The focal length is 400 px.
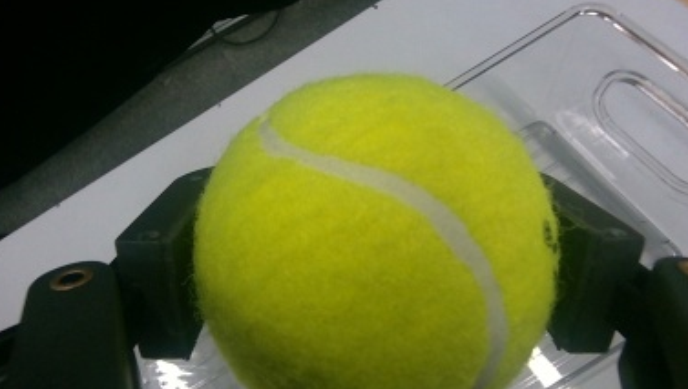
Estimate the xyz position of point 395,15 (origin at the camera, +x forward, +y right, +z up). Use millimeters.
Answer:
(270, 34, 121)

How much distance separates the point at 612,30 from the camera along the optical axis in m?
0.149

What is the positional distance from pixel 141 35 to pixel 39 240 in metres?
0.966

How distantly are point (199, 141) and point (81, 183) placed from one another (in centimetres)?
109.7

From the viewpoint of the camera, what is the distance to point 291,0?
1210 millimetres

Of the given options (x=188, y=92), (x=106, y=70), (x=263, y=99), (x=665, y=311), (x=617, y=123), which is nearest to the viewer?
(x=665, y=311)

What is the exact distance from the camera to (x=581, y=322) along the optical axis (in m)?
0.076

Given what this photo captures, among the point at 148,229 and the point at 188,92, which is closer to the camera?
the point at 148,229

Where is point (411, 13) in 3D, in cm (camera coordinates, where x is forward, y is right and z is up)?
(26.8, 4.5, 12.1)

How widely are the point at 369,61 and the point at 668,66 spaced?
0.157 meters

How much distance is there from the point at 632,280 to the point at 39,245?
0.306 metres

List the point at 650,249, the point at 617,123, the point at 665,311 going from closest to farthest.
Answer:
the point at 665,311 → the point at 650,249 → the point at 617,123

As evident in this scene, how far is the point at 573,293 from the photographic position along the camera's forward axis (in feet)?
0.249

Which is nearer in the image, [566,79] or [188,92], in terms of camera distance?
[566,79]

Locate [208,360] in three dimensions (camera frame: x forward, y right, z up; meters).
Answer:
(0.198, -0.069, -0.085)

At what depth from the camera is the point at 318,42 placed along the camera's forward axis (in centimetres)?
27.2

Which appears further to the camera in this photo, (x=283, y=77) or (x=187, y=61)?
(x=187, y=61)

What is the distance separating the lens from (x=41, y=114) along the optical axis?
1.019 m

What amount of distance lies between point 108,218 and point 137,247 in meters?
0.213

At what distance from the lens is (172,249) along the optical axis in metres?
0.070

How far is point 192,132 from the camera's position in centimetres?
26.4

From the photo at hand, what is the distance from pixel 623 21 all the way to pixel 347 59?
15.4cm

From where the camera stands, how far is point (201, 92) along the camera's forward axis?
1173 mm
